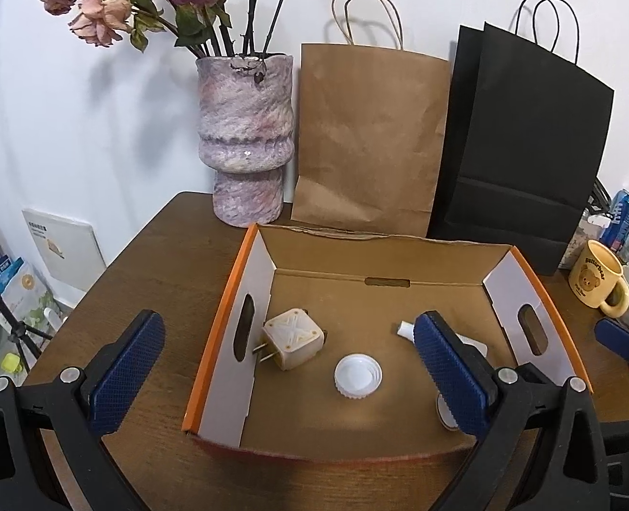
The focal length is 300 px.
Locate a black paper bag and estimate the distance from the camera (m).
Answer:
(525,147), 0.290 m

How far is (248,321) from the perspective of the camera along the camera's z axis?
0.25 metres

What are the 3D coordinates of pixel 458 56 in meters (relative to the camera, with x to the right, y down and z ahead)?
(0.203, -0.259, 0.298)

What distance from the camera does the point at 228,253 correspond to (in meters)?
0.37

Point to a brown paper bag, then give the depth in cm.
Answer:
(366, 136), 36.0 cm

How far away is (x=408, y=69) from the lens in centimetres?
30.5

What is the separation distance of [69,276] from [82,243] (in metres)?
0.26

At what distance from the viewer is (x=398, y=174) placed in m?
0.38

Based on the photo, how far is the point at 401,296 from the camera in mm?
339

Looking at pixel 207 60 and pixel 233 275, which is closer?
pixel 233 275

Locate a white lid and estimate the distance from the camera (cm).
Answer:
[358, 375], 23.9 cm

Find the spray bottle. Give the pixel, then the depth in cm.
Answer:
[405,329], 27.7 cm

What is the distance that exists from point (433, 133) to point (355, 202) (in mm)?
148

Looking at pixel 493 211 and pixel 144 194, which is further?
pixel 144 194

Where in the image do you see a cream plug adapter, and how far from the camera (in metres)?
[292, 338], 0.244 metres

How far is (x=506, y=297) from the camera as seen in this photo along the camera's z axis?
0.31 meters

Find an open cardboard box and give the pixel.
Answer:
(221, 329)

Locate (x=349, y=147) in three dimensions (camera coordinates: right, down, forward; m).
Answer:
(0.048, -0.143, 0.374)

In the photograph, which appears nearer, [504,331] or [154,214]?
[504,331]

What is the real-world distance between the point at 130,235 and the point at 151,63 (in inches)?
16.30

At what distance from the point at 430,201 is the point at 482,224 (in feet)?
0.28

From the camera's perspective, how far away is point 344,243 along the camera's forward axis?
0.32 meters

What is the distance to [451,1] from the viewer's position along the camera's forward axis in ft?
0.87
